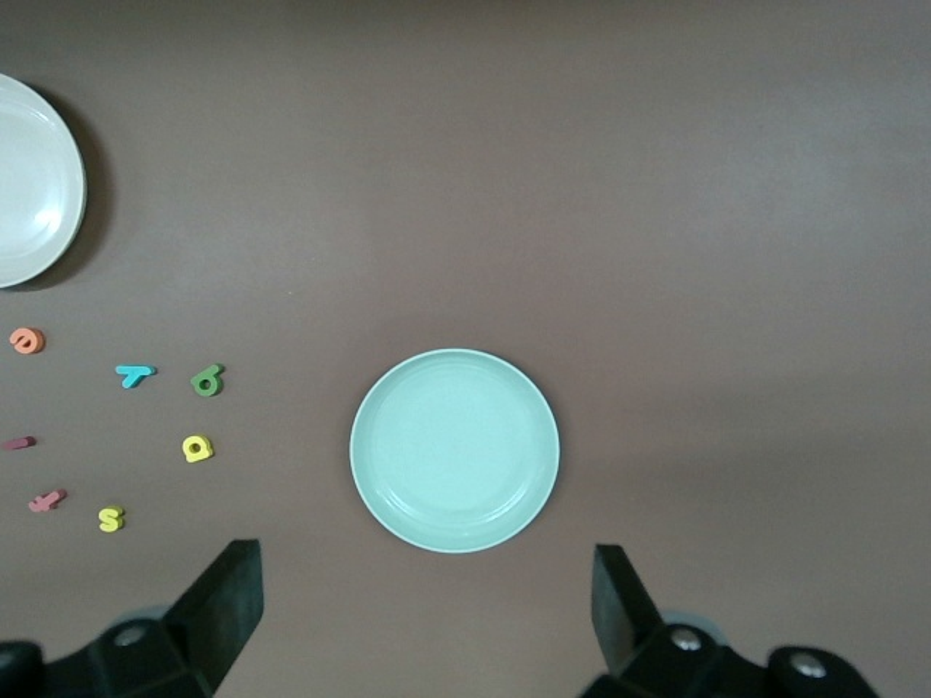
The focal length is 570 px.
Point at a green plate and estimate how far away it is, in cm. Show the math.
Pixel: (454, 450)
Opposite edges: (349, 451), (560, 451)
Apparent size = 560 - 349 = 211 px
Real size: about 20.1 cm
Depth = focal length * real size / apparent size = 570 * 20.1 / 211 = 54.3 cm
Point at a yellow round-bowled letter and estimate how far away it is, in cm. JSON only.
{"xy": [198, 450], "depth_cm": 56.6}
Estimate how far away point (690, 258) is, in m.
0.536
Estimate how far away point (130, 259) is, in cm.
54.7
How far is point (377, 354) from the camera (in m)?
0.551
